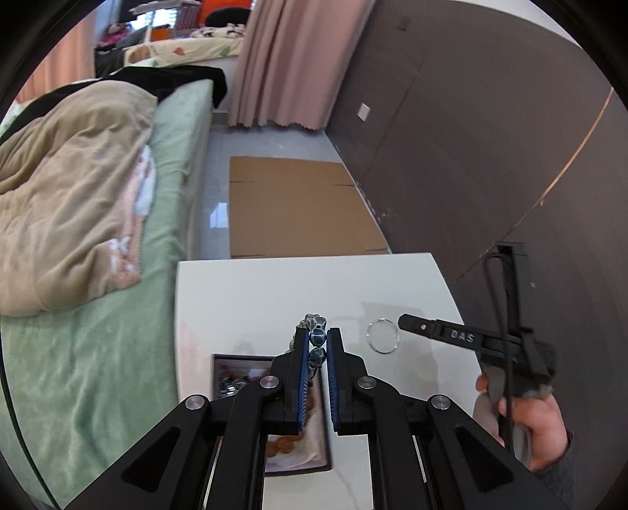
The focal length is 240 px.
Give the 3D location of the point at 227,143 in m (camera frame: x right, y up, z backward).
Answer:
(-0.536, 0.783, -1.248)

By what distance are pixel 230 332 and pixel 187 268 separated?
0.360ft

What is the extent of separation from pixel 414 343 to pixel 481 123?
2.442 feet

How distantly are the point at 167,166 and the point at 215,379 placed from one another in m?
0.45

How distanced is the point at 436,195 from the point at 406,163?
0.23 metres

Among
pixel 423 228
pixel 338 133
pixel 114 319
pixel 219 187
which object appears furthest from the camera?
pixel 338 133

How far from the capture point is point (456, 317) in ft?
1.23

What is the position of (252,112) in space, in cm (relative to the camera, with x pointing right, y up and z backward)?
(-40.1, 101.6, -124.4)

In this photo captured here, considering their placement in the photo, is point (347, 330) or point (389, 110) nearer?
point (347, 330)

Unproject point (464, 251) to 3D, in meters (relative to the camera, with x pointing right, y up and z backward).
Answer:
(0.502, 0.073, -0.705)

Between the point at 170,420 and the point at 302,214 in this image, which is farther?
the point at 302,214

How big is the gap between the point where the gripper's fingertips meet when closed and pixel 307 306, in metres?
0.19

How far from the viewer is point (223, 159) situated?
3.792 ft

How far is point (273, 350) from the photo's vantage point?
0.899ft

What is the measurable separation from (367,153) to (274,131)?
0.71 m

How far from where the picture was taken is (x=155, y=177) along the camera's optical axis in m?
0.37

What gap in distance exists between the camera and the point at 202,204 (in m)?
0.95

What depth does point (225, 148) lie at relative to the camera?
1.21 m

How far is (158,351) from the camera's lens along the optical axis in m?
0.23

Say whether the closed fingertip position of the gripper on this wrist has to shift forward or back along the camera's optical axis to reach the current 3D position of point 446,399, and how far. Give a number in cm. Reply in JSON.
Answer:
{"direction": "back", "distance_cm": 6.6}

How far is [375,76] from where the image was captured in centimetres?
97.2

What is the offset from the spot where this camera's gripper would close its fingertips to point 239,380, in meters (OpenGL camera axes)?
(-0.081, -0.080, -0.099)

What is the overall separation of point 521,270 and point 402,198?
90.6cm

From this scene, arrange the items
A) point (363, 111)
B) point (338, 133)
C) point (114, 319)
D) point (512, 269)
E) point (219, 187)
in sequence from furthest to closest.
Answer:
point (338, 133)
point (363, 111)
point (219, 187)
point (114, 319)
point (512, 269)

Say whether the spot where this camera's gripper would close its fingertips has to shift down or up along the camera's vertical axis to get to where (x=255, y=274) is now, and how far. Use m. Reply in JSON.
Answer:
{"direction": "up", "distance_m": 0.032}

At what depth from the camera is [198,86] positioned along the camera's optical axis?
27.76 inches

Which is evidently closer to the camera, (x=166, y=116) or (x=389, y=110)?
(x=166, y=116)
